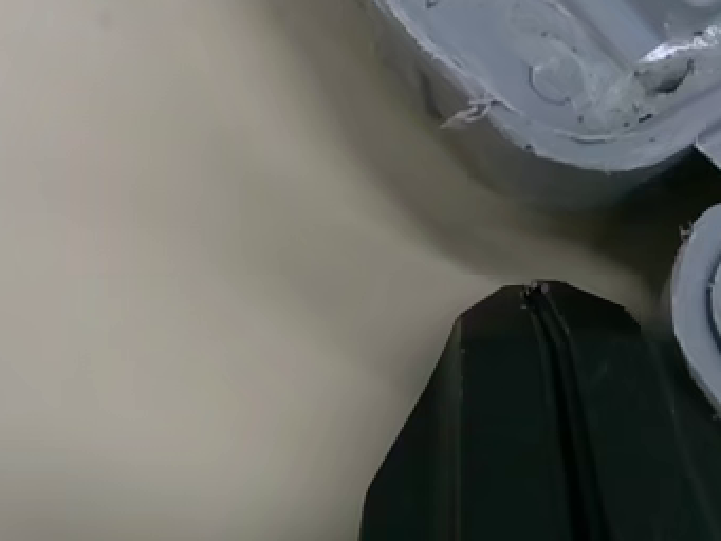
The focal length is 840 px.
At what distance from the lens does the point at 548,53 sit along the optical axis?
0.112 metres

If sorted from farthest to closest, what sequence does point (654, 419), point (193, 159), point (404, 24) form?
point (193, 159) → point (404, 24) → point (654, 419)

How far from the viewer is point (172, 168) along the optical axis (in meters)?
0.114

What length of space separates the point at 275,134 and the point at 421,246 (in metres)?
0.026

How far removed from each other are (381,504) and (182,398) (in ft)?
0.137

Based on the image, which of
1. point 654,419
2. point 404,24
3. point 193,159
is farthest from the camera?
point 193,159

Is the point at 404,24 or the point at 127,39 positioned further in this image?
the point at 127,39

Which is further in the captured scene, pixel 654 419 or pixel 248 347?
pixel 248 347

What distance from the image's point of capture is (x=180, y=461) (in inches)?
3.85

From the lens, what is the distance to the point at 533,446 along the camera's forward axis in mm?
63

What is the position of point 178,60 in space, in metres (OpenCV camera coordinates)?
(-0.025, -0.030, 0.121)

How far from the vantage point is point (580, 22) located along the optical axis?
11.4cm

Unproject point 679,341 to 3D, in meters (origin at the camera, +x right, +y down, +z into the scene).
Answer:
(0.029, 0.006, 0.073)

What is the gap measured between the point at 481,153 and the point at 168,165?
4.4cm

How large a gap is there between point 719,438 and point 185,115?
0.266 ft

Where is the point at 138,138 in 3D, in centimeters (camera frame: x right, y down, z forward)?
(-3.0, -1.8, 11.6)

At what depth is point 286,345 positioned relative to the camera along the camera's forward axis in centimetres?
10.2

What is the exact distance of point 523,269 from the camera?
0.339 feet

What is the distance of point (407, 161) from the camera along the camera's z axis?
111mm

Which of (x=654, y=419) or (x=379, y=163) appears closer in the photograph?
(x=654, y=419)

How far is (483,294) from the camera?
103mm
